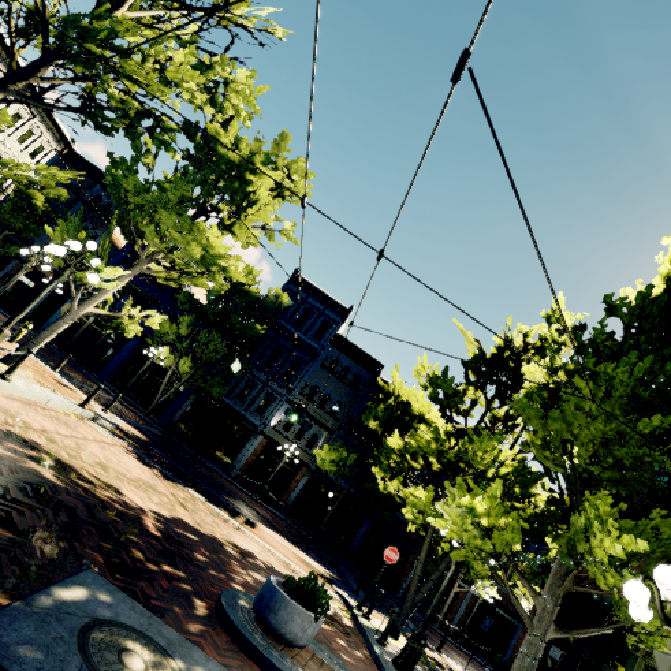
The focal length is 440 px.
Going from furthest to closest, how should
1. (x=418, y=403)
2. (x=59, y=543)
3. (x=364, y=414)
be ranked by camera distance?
1. (x=364, y=414)
2. (x=418, y=403)
3. (x=59, y=543)

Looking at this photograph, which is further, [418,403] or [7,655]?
[418,403]

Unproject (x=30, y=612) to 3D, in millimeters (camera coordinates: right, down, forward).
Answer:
(-2399, 2206, 3434)

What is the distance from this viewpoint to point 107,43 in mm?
7120

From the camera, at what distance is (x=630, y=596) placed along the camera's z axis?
4.30m

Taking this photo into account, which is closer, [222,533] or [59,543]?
[59,543]

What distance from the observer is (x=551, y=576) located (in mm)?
7297

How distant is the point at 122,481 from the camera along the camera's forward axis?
9.15 metres

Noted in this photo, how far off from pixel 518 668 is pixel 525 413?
425cm

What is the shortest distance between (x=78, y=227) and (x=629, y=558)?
48.4 feet

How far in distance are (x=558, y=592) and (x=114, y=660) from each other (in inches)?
266

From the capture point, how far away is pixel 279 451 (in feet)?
95.9

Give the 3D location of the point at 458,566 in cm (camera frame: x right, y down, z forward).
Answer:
(283, 531, 958)

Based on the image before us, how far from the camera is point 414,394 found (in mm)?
23682

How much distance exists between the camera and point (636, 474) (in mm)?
6567

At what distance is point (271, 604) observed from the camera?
598 centimetres

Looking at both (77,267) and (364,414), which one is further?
(364,414)

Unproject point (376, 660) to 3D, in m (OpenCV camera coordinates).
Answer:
(0.88, 6.84, 8.75)

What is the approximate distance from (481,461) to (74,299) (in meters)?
12.0

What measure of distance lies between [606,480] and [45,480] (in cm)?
876

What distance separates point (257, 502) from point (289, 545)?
25.5ft

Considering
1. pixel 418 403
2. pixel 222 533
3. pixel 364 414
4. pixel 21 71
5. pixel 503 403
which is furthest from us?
pixel 364 414

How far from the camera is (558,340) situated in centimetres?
1002
